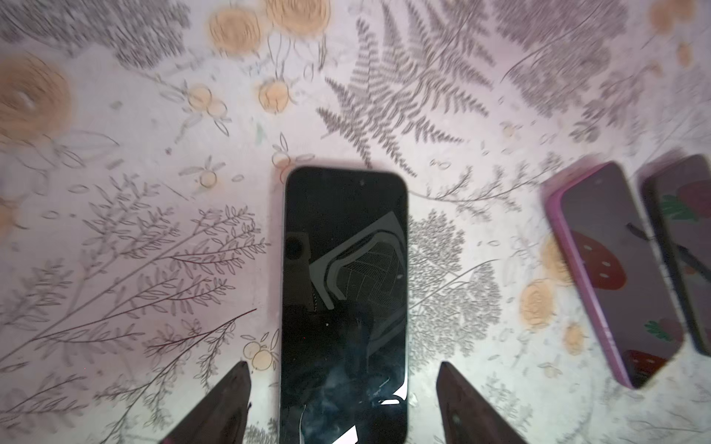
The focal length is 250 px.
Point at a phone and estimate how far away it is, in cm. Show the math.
Pixel: (344, 289)
Endpoints: (282, 305), (406, 306)
Apparent size = √((406 − 282)² + (306 − 305)²) = 124 px
Physical size ≈ 6.7 cm
Depth = focal length × physical size / apparent size = 250 × 6.7 / 124 = 13.5 cm
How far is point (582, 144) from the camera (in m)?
0.182
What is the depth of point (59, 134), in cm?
11.3
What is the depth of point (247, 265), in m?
0.126
